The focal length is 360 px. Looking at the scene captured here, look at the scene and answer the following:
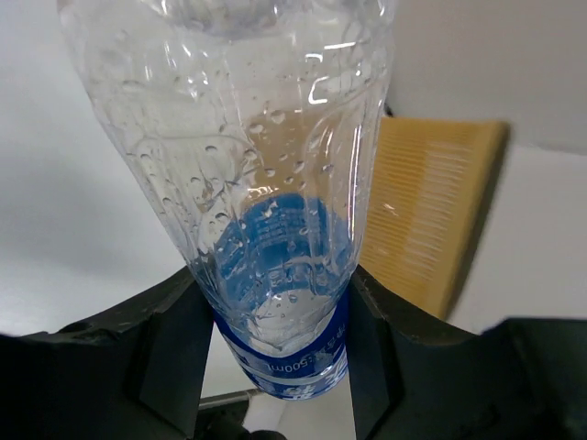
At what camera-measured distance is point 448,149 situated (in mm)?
345

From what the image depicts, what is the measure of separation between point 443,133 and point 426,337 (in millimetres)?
328

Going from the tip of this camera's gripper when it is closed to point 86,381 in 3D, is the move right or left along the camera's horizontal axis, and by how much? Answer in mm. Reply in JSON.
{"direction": "left", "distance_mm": 26}

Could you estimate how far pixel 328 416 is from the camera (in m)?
0.82

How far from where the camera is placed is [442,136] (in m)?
0.35

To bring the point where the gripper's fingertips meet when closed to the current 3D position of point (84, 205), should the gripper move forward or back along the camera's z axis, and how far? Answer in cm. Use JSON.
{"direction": "forward", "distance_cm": 18.8}

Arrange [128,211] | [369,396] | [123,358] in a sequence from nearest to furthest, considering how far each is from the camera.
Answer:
1. [123,358]
2. [369,396]
3. [128,211]

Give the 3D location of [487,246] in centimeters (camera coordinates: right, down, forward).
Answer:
(42.8, 5.0, 79.1)

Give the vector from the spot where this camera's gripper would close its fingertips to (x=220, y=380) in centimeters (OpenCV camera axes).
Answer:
(-11.7, 25.0, 45.7)

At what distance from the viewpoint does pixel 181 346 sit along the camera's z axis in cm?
10.0

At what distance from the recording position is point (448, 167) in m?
0.34

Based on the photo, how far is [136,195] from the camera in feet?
1.25

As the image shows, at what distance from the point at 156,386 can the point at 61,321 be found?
0.33 meters

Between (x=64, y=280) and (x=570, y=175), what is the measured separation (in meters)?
0.93

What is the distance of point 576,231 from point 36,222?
35.68 inches

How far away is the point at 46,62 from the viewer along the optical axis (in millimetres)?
282

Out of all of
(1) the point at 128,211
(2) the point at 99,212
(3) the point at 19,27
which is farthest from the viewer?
(1) the point at 128,211

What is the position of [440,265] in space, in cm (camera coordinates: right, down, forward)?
(14.1, 4.0, 34.5)

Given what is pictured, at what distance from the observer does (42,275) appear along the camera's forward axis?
32.1cm

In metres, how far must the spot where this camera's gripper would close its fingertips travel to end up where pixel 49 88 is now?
0.27

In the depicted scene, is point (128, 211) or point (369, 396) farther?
point (128, 211)

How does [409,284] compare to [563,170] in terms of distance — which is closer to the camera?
[409,284]

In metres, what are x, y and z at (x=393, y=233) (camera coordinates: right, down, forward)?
(0.102, 0.010, 0.366)

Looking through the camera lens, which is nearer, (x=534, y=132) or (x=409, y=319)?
(x=409, y=319)

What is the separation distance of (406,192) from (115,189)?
0.952 feet

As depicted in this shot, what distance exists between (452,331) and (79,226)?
354 mm

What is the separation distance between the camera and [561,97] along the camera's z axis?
67.5cm
